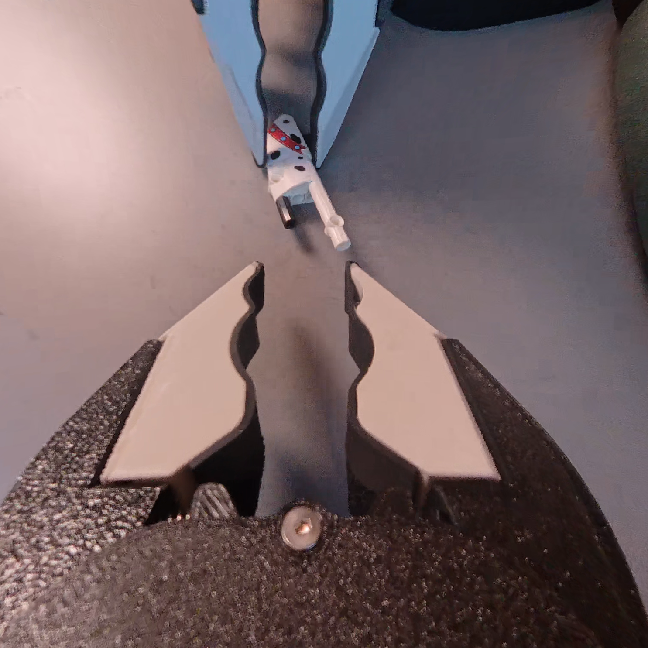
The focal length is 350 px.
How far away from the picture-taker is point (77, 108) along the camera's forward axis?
178mm

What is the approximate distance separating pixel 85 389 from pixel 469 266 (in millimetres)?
194

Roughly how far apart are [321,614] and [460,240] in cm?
18.1

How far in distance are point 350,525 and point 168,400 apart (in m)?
0.046

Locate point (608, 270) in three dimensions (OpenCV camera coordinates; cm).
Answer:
(15.5, -3.0, 19.7)

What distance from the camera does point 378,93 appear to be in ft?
0.672

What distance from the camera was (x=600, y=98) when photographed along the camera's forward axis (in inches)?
8.82

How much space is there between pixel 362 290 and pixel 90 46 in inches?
8.60

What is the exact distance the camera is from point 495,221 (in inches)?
7.70

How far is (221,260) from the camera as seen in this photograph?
0.172m

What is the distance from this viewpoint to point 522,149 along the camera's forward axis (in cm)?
20.8

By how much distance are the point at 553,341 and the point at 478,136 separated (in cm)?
12.5

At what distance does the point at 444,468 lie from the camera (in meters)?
0.067

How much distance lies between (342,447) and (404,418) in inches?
3.63

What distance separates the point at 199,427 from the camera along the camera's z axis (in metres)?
0.072

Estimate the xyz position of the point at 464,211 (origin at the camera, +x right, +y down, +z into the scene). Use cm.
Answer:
(7.7, -6.3, 19.4)

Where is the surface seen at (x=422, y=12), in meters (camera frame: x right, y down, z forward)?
(0.061, -0.195, 0.212)

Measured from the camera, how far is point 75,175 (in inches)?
6.73
